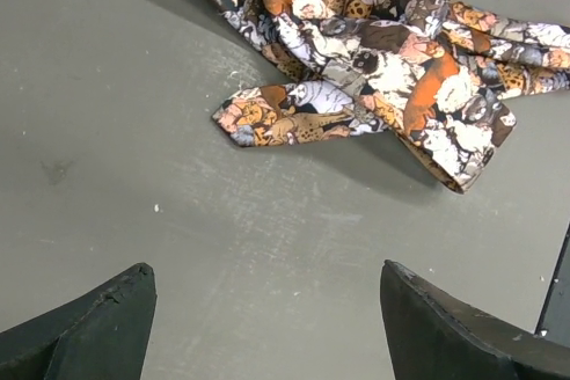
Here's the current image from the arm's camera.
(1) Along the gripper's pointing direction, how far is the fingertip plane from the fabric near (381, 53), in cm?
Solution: 14 cm.
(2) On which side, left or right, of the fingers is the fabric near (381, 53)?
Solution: Right.
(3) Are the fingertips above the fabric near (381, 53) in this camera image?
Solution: No.
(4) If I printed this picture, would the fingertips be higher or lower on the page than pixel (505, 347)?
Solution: Higher.
